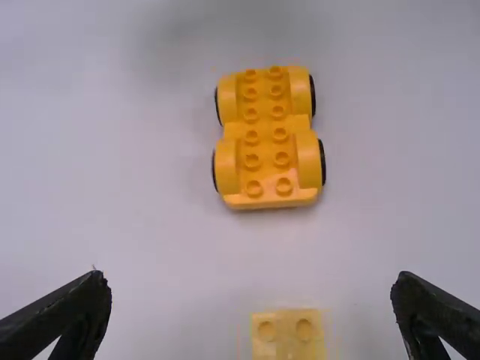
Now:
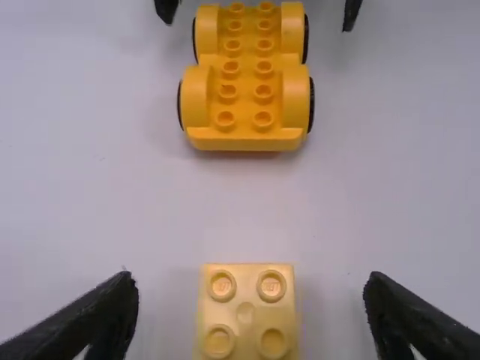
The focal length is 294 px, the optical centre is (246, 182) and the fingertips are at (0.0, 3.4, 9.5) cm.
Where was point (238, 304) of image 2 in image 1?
[281, 345]
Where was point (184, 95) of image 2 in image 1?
[218, 169]
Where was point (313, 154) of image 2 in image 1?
[330, 203]
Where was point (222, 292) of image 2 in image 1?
[267, 337]
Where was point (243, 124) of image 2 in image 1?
[268, 189]
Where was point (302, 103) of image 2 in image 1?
[314, 166]
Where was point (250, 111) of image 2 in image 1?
[272, 177]
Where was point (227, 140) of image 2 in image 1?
[257, 204]
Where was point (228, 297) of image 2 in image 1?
[272, 340]
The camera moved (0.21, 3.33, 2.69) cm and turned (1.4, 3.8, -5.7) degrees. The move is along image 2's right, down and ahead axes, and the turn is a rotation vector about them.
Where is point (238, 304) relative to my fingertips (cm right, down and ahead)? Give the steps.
In image 1: (281, 345)
Lens distortion: small
Corrected for the turn = (281, 345) rotated by (-1.4, -3.8, 5.7) degrees = (245, 356)
Shift in y = 356 - 304 = 52 px
Pixels from centre = 356 - 182 = 174 px
Depth = (focal length * move down - pixels from centre * move ahead) / shift = (294 * 3.33 - 174 * 2.69) / 52 = (979.02 - 468.06) / 52 = 510.96 / 52 = 9.8 cm
Right of the camera = (x - centre x) * depth / focal length = (238 - 246) * 9.8 / 294 = -0.3 cm
Down from the camera = (y - centre y) * depth / focal length = (304 - 182) * 9.8 / 294 = 4.1 cm
From the fingertips = (right, down, depth) - fingertips = (-0.3, 4.1, 9.8) - (0.0, 3.4, 9.5) = (-0.3, 0.7, 0.3) cm
Between the fingers? yes
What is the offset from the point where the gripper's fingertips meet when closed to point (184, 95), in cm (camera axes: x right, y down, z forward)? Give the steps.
In image 1: (218, 169)
Lens distortion: small
Corrected for the turn = (218, 169) rotated by (-1.4, -3.8, 5.7) degrees = (199, 172)
Shift in y = 172 - 95 = 77 px
Pixels from centre = 172 - 182 = -10 px
Depth = (focal length * move down - pixels from centre * move ahead) / shift = (294 * 3.33 - (-10) * 2.69) / 77 = (979.02 - (-26.9)) / 77 = 1005.92 / 77 = 13.1 cm
Right of the camera = (x - centre x) * depth / focal length = (184 - 246) * 13.1 / 294 = -2.8 cm
Down from the camera = (y - centre y) * depth / focal length = (95 - 182) * 13.1 / 294 = -3.9 cm
From the fingertips = (right, down, depth) - fingertips = (-2.8, -3.9, 13.1) - (0.0, 3.4, 9.5) = (-2.8, -7.3, 3.6) cm
Between the fingers? no
